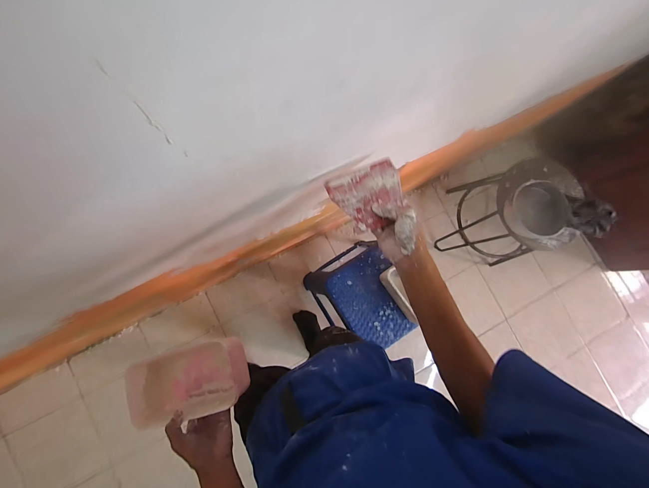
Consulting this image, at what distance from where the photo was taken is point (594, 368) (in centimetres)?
142.3

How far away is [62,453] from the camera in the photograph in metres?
1.143

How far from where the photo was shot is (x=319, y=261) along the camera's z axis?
132.7cm

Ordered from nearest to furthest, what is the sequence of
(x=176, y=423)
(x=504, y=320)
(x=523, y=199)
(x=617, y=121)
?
(x=176, y=423) → (x=523, y=199) → (x=617, y=121) → (x=504, y=320)

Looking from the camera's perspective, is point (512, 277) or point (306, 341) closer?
point (306, 341)

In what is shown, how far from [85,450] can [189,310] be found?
0.666m

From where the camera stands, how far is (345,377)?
459mm

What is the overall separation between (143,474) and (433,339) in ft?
4.709

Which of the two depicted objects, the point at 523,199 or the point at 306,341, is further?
the point at 306,341

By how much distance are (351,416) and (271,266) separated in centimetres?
94.9

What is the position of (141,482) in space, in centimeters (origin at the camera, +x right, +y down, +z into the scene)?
(-74.5, 96.7, 118.2)

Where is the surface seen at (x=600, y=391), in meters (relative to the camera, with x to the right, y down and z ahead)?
(1.340, 0.716, 1.413)

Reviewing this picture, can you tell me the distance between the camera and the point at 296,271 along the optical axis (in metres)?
1.301

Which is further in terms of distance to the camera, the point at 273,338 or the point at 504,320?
the point at 504,320

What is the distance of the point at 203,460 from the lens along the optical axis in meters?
0.447

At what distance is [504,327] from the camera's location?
55.51 inches

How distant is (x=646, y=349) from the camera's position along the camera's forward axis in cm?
144.6

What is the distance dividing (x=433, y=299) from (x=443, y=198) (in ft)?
3.726

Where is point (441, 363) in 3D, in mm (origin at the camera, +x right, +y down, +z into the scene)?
(168, 171, 417)

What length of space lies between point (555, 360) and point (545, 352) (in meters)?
0.058

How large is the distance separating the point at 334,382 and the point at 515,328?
4.426ft

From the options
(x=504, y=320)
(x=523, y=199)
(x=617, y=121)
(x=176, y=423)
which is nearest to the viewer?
(x=176, y=423)

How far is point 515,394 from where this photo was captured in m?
0.358
